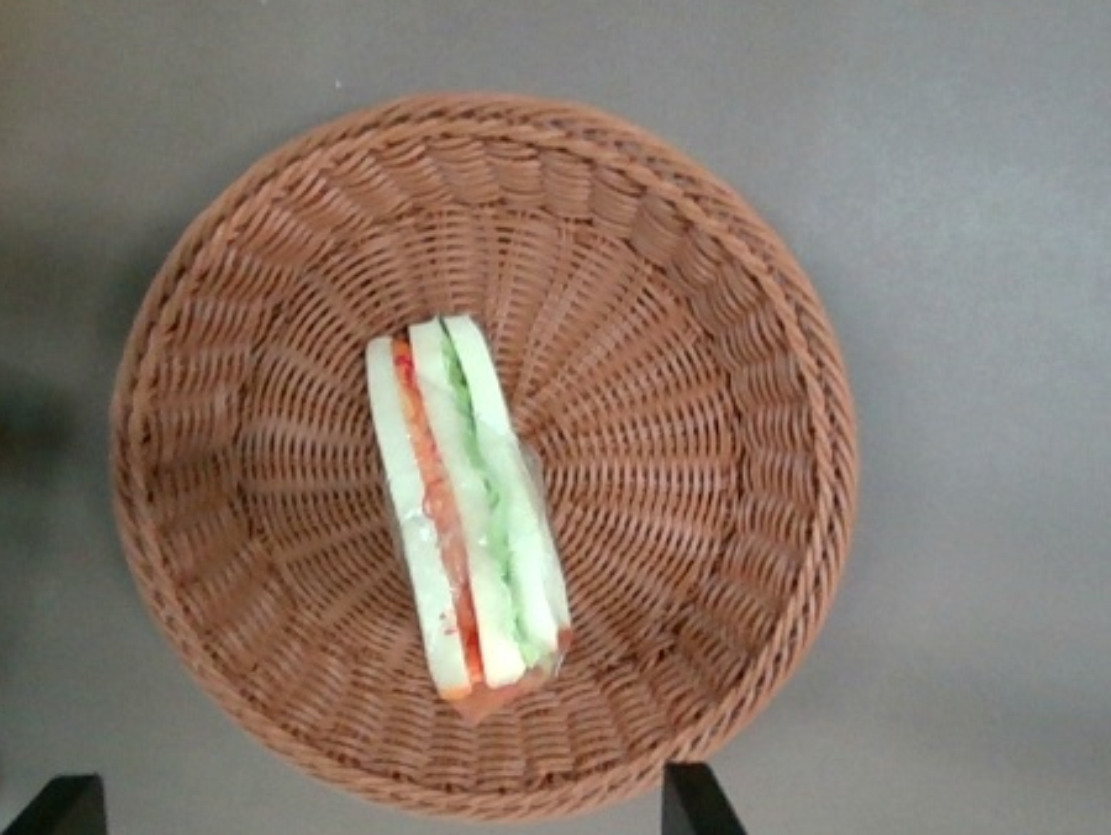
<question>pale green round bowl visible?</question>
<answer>no</answer>
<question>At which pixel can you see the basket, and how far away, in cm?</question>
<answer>(223, 468), 42 cm</answer>
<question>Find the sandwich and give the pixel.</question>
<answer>(465, 515)</answer>
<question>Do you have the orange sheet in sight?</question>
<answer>no</answer>
